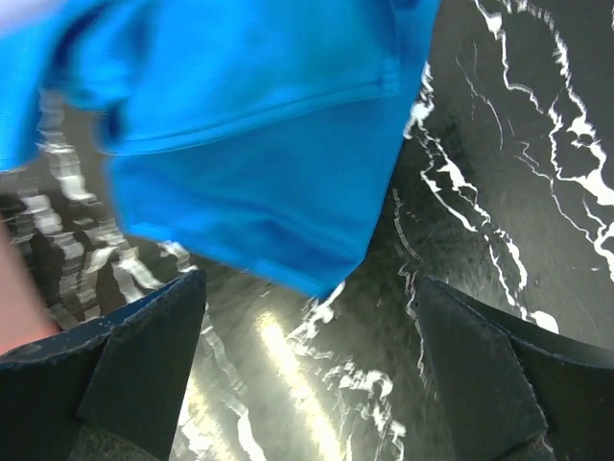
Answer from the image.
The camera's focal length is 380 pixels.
**Tell which is farther away: the spot at pixel (x=386, y=24) or the spot at pixel (x=553, y=388).**
The farther one is the spot at pixel (x=386, y=24).

**the depth at the spot at pixel (x=158, y=135)?**
Roughly 15.1 centimeters.

**Please determine whether the spot at pixel (x=43, y=42) is closer to the camera than the spot at pixel (x=21, y=266). Reply YES or NO.**
YES

